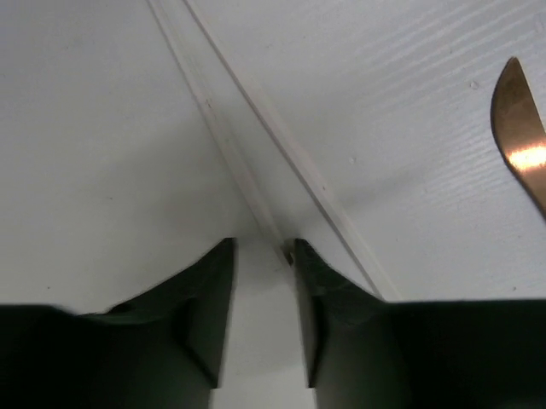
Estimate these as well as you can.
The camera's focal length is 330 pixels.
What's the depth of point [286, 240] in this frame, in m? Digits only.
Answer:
0.150
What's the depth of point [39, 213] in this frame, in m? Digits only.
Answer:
0.156
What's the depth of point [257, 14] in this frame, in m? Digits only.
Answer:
0.113
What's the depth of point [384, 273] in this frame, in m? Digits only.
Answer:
0.153
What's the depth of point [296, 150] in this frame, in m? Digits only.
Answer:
0.132
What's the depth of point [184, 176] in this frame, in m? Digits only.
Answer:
0.141
